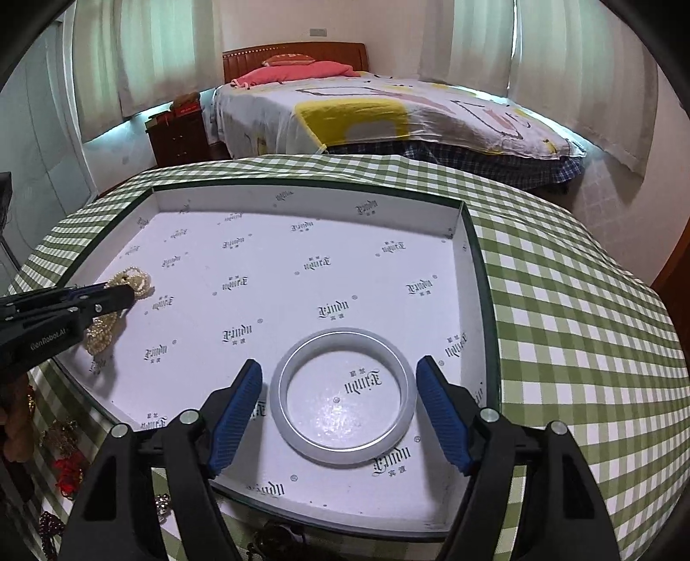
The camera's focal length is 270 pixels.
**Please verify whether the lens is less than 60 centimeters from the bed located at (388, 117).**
yes

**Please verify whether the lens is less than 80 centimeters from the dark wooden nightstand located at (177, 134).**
no

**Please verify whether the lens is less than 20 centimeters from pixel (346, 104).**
no

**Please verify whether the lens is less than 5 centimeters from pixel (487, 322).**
no

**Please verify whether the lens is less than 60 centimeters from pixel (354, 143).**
yes

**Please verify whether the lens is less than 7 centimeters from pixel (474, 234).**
no

